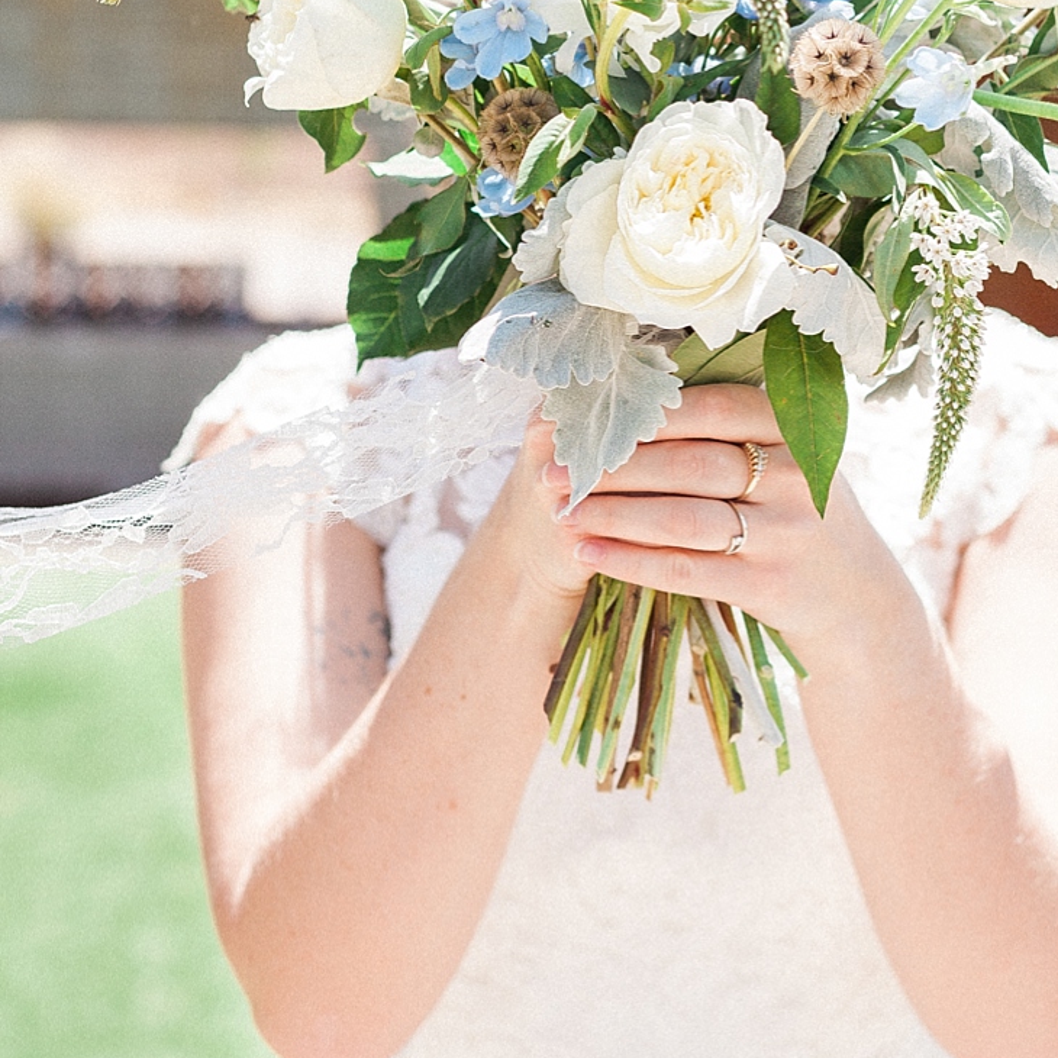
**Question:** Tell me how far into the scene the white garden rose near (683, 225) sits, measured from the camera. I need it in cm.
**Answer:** 84.8 centimeters

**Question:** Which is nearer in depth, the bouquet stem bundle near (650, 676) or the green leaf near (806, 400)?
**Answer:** the green leaf

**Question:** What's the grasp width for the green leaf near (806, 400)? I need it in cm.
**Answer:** 2.4 centimeters

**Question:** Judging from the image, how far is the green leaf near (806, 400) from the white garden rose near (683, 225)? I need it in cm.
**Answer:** 8.7 centimeters

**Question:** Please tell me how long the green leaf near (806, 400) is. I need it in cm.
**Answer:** 6.6 centimeters

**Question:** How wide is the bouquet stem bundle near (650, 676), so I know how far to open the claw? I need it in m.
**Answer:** 0.078 meters

